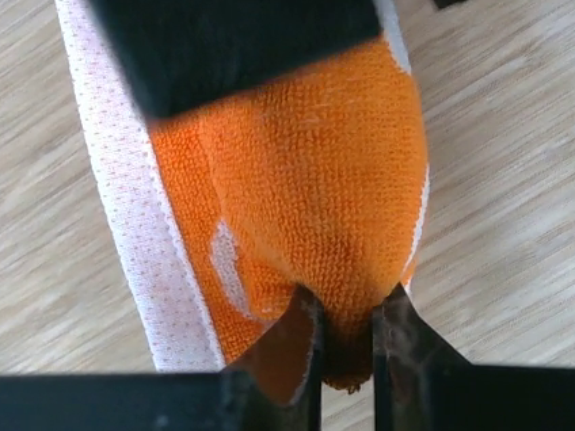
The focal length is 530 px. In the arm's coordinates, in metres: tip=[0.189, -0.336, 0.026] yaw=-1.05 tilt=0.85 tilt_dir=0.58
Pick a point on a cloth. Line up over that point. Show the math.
Cloth: pixel (290, 182)
Going straight down, the gripper lands at: (360, 279)
Offset right in the image ≈ -0.010 m
Offset up in the image ≈ 0.028 m
Image right, in the arm's axes = (cos(yaw), sin(yaw)) = (cos(-1.05), sin(-1.05)) = (0.498, -0.867)
Image up, in the arm's axes = (-sin(yaw), cos(yaw)) = (0.867, 0.498)
Move = offset right × image right + offset up × image up = -0.010 × (0.498, -0.867) + 0.028 × (0.867, 0.498) = (0.019, 0.023) m
Goal = tip + move = (0.189, -0.336) + (0.019, 0.023) = (0.208, -0.313) m
Distance to move = √(0.019² + 0.023²) = 0.030 m
Already lined up (within 0.02 m)? 0.030 ≥ 0.02, so no
